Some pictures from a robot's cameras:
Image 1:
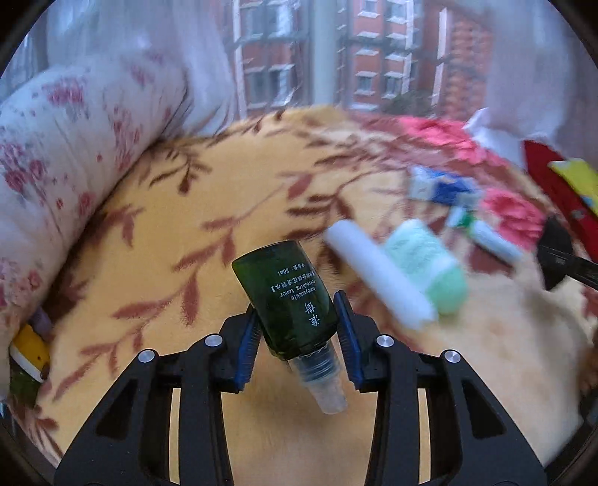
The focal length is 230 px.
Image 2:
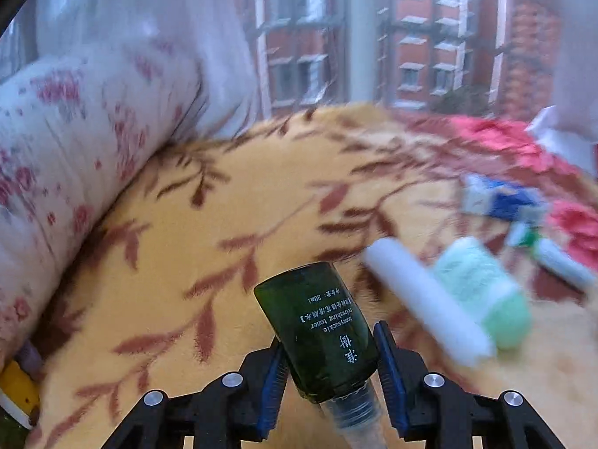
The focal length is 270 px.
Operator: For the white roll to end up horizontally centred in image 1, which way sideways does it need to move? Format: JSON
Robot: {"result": "left"}
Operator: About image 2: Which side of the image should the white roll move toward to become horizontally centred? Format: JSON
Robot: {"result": "left"}
